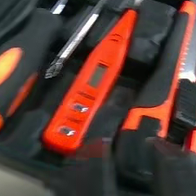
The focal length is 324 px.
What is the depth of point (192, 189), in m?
0.072
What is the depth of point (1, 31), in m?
0.155
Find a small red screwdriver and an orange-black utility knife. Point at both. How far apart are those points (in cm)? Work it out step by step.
Small red screwdriver: pixel (90, 82), depth ≈ 15.1 cm
Orange-black utility knife: pixel (192, 74), depth ≈ 15.1 cm
Difference in the image plane ≈ 4.8 cm
Depth difference = 15.1 − 15.1 = 0.0 cm
Distance = √(difference in the image plane² + depth difference²) = √(4.8² + 0.0²) = 4.8 cm
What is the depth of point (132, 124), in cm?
12.8
